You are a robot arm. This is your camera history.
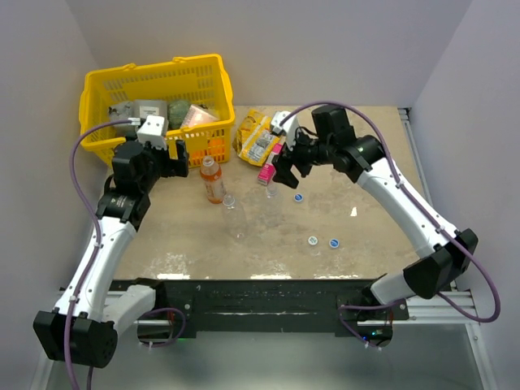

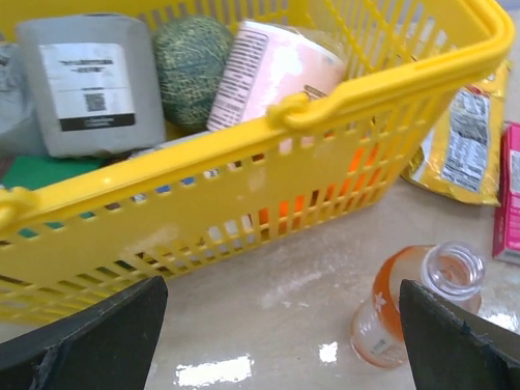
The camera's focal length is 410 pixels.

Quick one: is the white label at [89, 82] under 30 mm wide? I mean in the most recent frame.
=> No
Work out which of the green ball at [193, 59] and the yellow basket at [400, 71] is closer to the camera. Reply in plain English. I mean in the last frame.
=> In the comparison between the green ball at [193, 59] and the yellow basket at [400, 71], the closer to the camera is the yellow basket.
